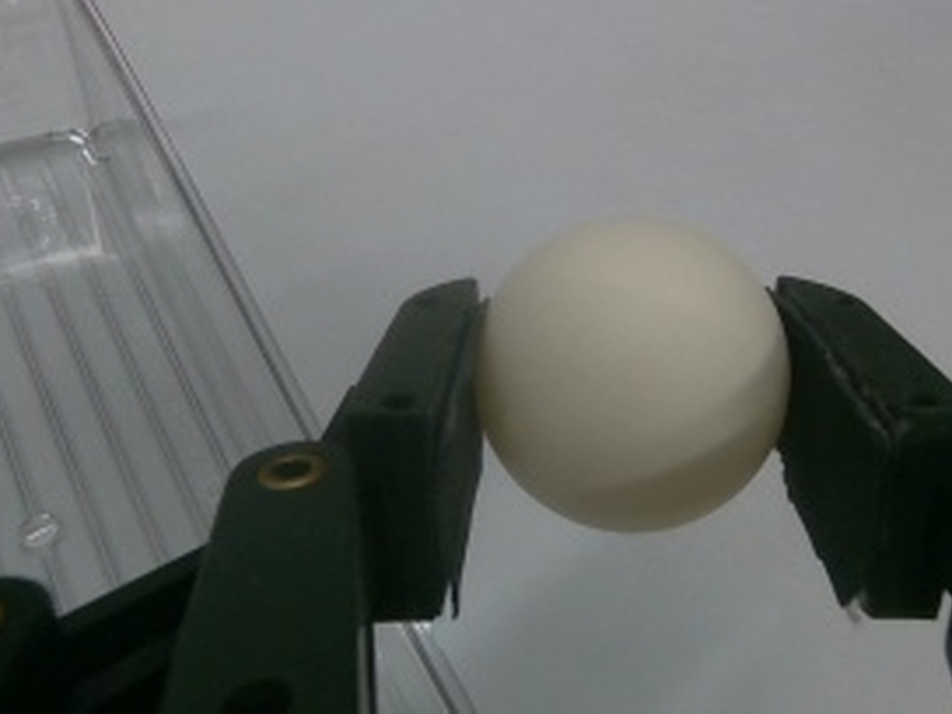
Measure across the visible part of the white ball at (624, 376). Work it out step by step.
Real span ≈ 3.4 cm
Opposite edges: (477, 376), (789, 376)
Span in pixels = 789 - 477 = 312 px
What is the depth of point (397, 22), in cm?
31.2
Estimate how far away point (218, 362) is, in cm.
21.0
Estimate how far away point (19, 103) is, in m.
0.222
